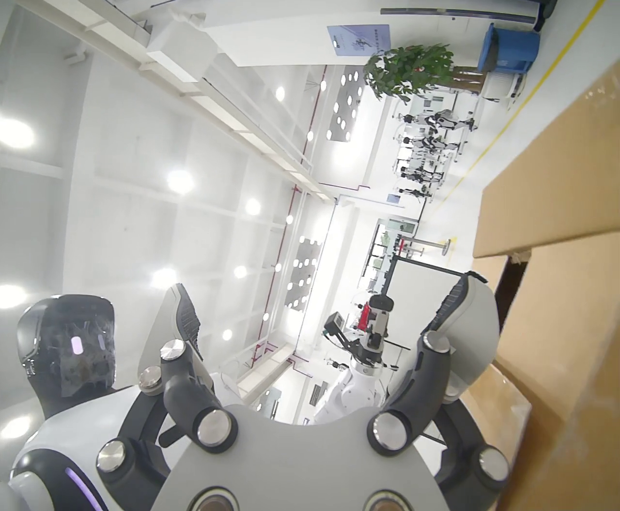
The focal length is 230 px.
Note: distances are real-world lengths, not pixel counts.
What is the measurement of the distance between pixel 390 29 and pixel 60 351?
4.18 metres

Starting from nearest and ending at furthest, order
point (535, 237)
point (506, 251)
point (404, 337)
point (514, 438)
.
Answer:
1. point (514, 438)
2. point (535, 237)
3. point (506, 251)
4. point (404, 337)

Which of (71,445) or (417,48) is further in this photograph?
(417,48)

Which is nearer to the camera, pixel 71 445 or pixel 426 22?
pixel 71 445

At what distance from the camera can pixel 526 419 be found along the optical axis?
0.16m

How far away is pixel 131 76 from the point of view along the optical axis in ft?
13.32

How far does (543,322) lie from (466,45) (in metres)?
4.04

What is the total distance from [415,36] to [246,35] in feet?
8.57

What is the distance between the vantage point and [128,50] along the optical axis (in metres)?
3.79

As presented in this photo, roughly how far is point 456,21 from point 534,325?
3896 millimetres

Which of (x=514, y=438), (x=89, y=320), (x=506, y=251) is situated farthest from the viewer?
(x=89, y=320)

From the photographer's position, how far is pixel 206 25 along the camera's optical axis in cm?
354.7

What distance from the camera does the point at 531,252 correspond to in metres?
0.23

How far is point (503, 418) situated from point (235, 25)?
5132 mm

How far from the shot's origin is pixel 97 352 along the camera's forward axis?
1.568ft

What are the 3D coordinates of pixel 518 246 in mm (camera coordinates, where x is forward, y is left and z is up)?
(247, -239, 20)

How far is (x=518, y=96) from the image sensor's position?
253.6 centimetres

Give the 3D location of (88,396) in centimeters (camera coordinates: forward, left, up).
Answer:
(44.7, 41.0, -25.5)

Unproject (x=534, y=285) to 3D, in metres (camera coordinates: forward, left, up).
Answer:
(0.206, -0.216, -0.019)

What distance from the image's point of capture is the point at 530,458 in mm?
150

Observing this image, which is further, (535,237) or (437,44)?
(437,44)

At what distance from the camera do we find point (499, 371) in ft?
0.74

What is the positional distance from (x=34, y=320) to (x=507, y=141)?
387.6 centimetres
